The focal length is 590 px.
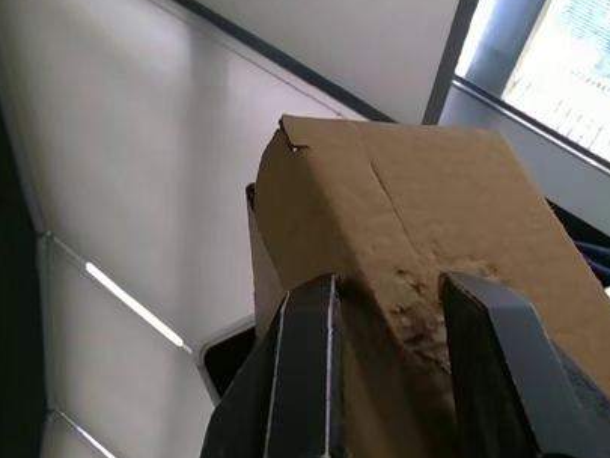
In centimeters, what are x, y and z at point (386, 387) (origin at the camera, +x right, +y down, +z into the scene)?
(1.4, 2.6, 9.6)

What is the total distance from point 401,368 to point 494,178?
0.210 ft

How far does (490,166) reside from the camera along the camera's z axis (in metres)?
0.140

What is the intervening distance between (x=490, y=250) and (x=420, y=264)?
0.067 feet

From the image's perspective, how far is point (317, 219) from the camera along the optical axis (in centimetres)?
11.3

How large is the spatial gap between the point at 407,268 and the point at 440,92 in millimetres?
950

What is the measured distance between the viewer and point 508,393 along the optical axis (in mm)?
65

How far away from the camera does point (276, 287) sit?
13.9 cm

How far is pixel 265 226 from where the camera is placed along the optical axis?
0.440 ft

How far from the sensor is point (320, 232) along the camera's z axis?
0.372ft

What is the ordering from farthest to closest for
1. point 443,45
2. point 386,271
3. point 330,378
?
point 443,45 → point 386,271 → point 330,378

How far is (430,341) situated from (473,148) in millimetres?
63

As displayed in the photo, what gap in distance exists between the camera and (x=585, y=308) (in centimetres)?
12.1

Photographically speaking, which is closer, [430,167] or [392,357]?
[392,357]

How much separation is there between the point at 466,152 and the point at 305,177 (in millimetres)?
46

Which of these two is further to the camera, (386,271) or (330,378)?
(386,271)

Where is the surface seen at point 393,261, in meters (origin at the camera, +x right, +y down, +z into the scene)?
(0.016, 0.006, 0.106)

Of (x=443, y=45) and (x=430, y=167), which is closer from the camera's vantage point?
(x=430, y=167)

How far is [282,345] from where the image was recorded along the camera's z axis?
76mm

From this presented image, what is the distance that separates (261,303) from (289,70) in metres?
1.058

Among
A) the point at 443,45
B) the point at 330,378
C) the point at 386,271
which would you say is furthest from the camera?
the point at 443,45

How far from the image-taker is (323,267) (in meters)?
0.114

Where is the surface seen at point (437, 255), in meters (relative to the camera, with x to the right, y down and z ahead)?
(0.026, 0.005, 0.112)
